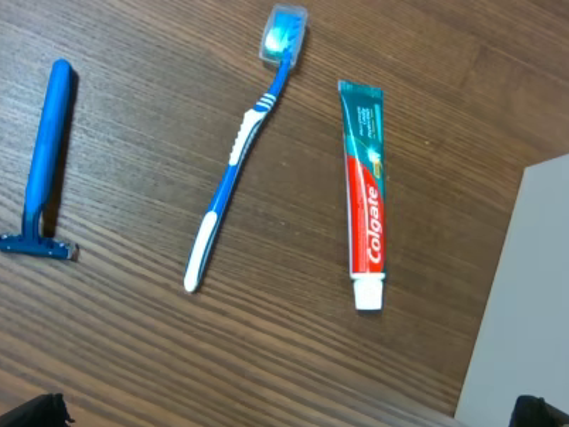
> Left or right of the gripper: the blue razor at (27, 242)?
Left.
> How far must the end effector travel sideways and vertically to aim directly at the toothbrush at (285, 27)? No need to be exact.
Left 0 centimeters and up 7 centimeters.
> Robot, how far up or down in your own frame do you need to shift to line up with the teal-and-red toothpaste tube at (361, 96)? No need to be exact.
Up 3 centimeters.
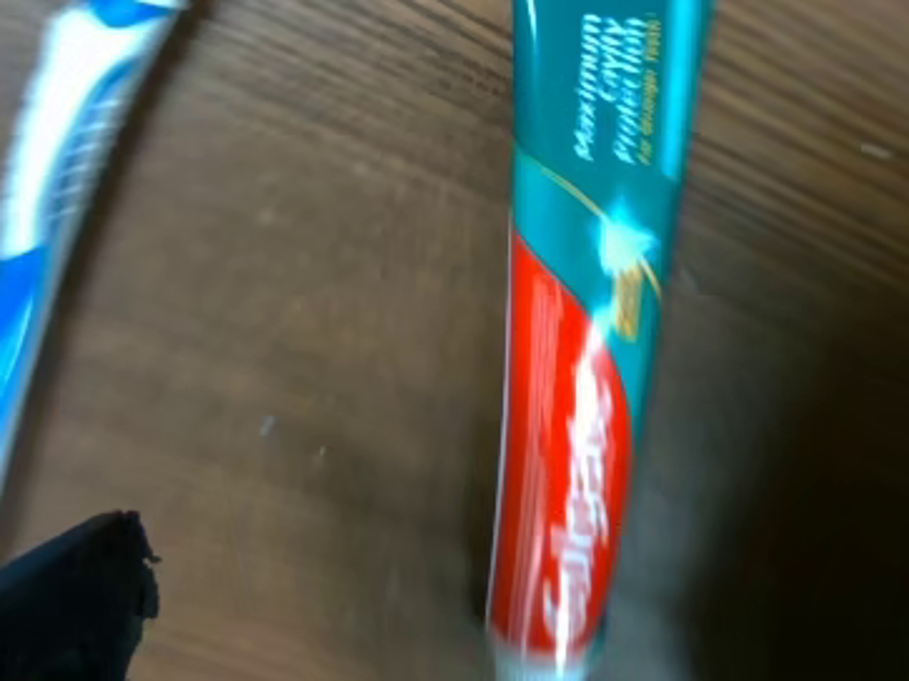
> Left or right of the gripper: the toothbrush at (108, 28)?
Left.
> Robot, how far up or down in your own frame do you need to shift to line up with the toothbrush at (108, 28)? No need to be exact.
Up 5 centimeters.
